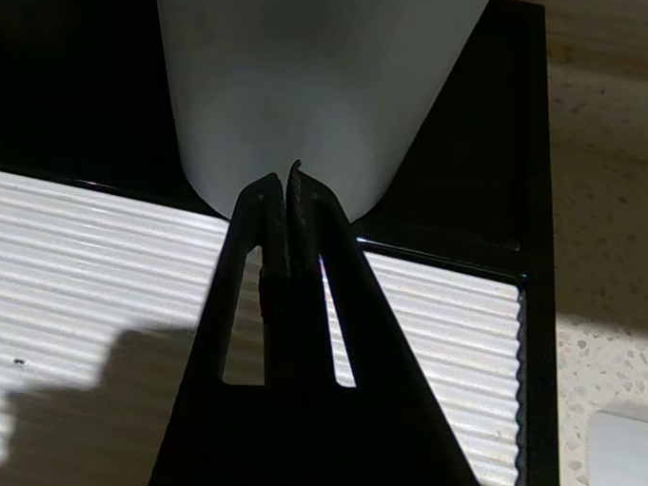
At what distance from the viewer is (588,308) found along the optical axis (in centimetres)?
24.8

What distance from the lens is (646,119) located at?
11.11 inches

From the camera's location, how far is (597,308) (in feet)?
0.815

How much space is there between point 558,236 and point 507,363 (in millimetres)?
62

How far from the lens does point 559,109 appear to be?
279mm

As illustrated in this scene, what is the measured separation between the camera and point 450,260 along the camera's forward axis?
0.763 feet

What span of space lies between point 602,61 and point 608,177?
0.173ft

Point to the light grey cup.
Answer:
(319,19)

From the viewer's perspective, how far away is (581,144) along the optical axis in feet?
0.901

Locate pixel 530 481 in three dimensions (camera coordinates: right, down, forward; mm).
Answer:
(63, 74, 205)

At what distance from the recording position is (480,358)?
8.78 inches

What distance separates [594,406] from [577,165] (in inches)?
3.85

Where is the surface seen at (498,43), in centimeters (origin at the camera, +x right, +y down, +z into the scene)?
(7.3, -8.5, 27.3)

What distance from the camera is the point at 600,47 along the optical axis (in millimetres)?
279
